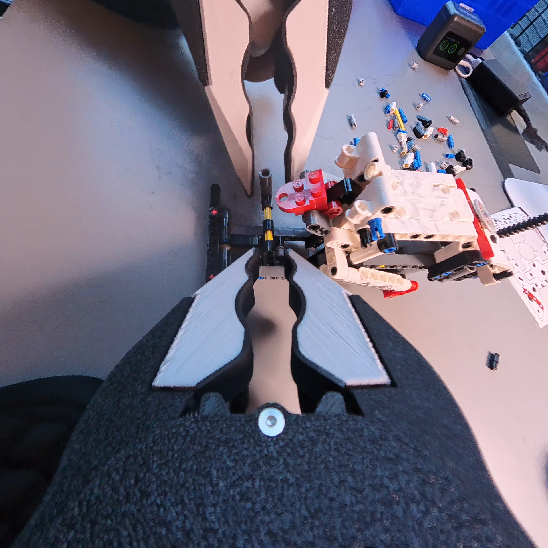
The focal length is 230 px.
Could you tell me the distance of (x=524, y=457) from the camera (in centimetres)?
18.4

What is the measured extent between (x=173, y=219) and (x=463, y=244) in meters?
0.183

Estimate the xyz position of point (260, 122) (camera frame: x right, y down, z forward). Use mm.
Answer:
(-13, -151, 228)

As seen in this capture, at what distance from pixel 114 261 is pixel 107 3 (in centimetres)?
25.8

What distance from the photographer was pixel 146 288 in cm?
14.4

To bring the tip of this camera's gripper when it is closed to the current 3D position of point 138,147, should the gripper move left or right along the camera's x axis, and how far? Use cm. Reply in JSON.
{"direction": "left", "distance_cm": 10.4}

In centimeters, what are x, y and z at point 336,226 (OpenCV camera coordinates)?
(3.2, -2.4, 11.7)

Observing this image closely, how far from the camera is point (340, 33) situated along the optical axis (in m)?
0.132

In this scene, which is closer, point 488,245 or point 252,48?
point 488,245

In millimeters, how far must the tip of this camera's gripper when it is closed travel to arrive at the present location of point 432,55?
511

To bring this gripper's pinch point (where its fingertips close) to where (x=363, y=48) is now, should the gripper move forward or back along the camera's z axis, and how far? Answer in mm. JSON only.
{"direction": "forward", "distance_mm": 196}

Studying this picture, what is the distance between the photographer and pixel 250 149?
0.147 meters

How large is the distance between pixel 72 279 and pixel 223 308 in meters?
0.109

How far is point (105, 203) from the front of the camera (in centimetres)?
15.5

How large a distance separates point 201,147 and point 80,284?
5.44 inches

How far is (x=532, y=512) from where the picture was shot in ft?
0.554

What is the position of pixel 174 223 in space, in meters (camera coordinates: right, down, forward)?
(-0.072, -0.037, 0.165)

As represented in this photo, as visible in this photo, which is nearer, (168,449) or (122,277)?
(168,449)

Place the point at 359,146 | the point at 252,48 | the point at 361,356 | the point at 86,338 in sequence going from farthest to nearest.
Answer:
the point at 252,48, the point at 86,338, the point at 359,146, the point at 361,356

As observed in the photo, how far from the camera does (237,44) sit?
0.416 ft

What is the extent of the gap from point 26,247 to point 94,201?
1.78 inches

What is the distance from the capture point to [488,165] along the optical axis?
1.114 feet

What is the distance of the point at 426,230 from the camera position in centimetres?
11.3

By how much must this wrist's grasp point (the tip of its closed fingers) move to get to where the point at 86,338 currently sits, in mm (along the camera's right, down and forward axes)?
(-103, 50, -26)

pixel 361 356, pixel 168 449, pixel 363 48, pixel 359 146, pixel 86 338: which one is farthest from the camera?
pixel 363 48

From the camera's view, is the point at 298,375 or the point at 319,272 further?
the point at 319,272

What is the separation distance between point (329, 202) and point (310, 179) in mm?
14
